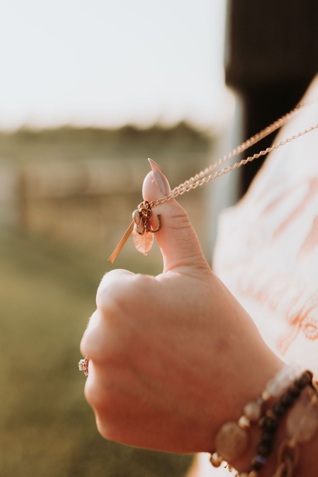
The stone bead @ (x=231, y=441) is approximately 1.6 centimetres in width.
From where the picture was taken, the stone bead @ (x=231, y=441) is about 18.6 centimetres away.
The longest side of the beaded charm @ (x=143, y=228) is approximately 2.6 centimetres.
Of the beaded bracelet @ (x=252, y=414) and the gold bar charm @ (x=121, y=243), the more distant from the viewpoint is the gold bar charm.
